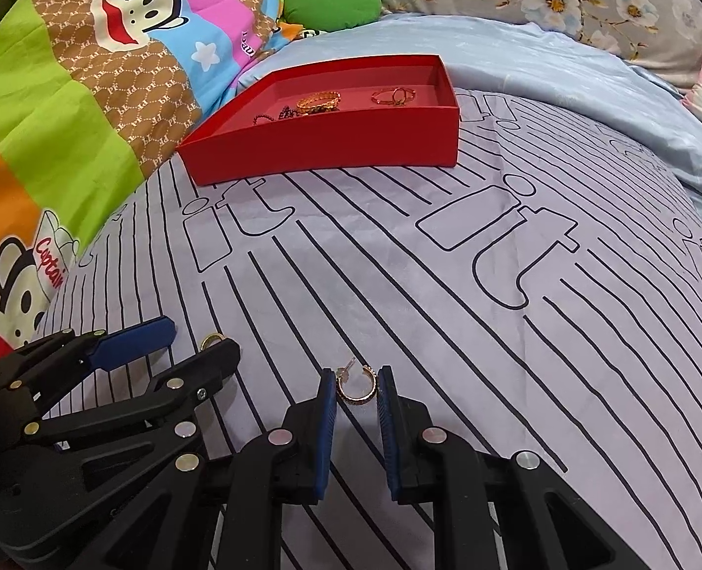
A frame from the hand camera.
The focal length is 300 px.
Q1. How far away from the viewer does point (334, 484) sit?
A1. 103 millimeters

Q2. Estimate depth: point (253, 312).
A2. 162 millimeters

Q3. In this image, is point (489, 276) over 80 millimeters away from the camera?
A3. yep

Q4. distance camera point (260, 463)
A4. 63 millimeters

